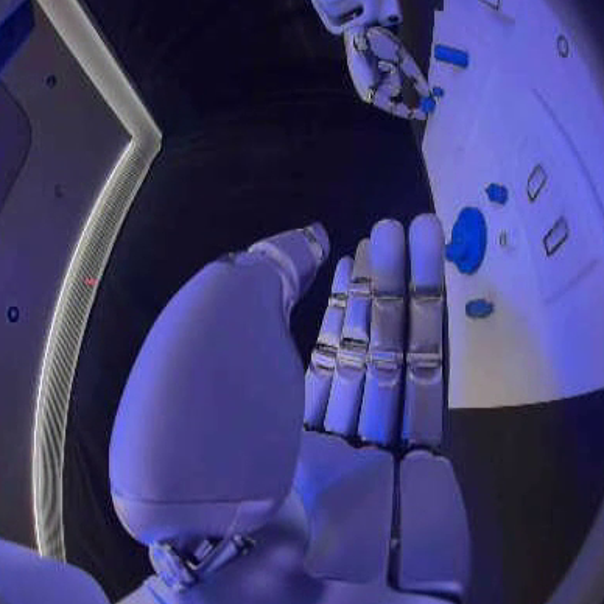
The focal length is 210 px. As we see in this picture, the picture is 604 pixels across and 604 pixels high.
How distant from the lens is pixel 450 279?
281 millimetres

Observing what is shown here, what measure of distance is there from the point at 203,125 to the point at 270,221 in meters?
1.05

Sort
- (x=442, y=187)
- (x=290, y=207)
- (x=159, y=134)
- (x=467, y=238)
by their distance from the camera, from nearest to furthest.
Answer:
1. (x=467, y=238)
2. (x=442, y=187)
3. (x=290, y=207)
4. (x=159, y=134)

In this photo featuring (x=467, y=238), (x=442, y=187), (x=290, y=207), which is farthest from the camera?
(x=290, y=207)

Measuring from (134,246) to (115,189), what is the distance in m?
0.57

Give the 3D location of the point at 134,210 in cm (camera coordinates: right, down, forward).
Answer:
(-117.0, -53.0, 114.5)

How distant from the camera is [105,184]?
3.464 ft

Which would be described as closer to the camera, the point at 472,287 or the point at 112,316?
the point at 472,287

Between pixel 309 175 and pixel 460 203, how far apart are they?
780 mm

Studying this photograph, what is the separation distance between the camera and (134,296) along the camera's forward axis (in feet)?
2.99

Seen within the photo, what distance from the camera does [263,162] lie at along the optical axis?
98.2cm

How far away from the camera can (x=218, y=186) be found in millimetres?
996

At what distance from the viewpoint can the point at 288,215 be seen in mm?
861

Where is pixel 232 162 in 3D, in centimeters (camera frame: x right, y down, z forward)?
(-37.1, -62.0, 103.0)

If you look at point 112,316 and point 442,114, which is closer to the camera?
point 442,114

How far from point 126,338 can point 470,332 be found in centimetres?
128.8

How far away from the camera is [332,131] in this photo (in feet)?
3.16

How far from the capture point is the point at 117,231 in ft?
3.65

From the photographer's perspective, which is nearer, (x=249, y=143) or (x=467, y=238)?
(x=467, y=238)

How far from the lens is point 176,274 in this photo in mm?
886

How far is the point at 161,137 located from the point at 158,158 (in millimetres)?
280

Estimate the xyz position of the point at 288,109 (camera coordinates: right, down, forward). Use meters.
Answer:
(-0.062, -0.937, 1.085)

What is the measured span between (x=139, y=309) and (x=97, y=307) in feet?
1.62
